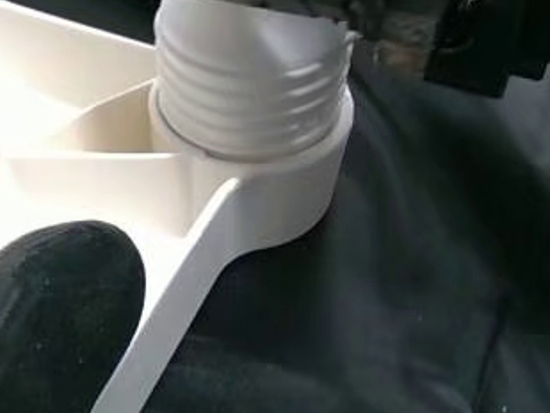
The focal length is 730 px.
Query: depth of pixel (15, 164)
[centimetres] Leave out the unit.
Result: 16.8
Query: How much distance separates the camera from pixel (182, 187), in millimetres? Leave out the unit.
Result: 186
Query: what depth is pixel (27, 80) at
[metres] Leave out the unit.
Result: 0.215
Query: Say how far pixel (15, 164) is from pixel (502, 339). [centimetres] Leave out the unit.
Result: 13.8
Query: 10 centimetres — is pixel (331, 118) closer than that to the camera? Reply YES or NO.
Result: NO
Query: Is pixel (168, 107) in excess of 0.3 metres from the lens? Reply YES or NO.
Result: NO
